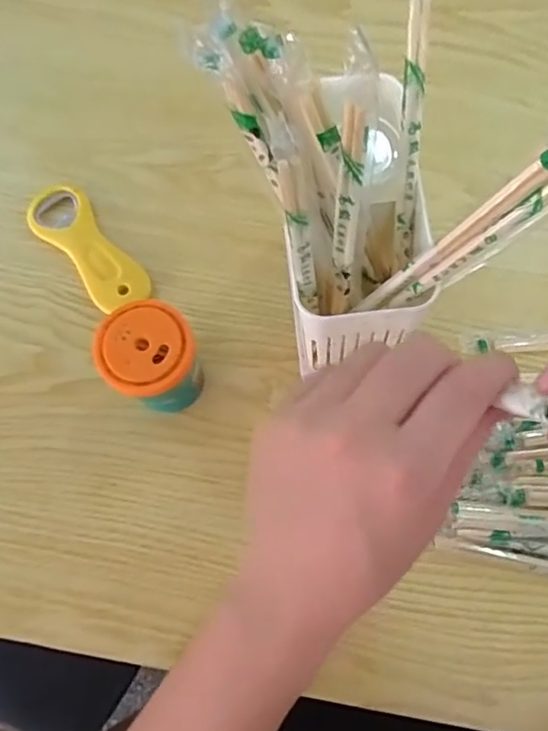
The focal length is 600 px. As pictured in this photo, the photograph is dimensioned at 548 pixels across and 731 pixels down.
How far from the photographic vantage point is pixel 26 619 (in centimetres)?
38.1

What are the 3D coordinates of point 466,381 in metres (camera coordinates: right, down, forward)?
(0.073, 0.007, 0.224)

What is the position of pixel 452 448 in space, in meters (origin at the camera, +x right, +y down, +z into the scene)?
(0.067, 0.031, 0.220)

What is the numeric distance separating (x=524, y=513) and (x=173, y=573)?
230 mm

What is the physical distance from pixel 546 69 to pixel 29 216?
0.429 m

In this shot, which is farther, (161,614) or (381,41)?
(381,41)

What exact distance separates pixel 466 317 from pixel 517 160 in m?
0.148

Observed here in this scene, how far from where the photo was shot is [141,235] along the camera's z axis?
1.558 ft

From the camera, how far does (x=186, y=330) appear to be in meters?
0.376

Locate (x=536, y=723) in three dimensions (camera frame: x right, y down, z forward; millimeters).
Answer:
(162, 221, 342)

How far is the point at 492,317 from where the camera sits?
1.431 feet

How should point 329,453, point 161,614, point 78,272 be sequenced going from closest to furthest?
1. point 329,453
2. point 161,614
3. point 78,272

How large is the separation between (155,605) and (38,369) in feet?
0.623

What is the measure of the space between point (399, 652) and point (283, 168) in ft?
0.951

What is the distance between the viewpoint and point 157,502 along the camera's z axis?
40.3cm

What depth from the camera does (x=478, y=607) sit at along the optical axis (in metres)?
0.368

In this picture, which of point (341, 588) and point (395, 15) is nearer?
point (341, 588)

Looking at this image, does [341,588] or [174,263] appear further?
[174,263]

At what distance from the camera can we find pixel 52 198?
19.13 inches

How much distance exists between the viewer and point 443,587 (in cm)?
37.5

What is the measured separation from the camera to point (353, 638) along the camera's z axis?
1.179 ft

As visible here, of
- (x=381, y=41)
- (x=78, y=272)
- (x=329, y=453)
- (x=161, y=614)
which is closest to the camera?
(x=329, y=453)

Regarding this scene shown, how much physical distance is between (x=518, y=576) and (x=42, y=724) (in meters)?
0.713
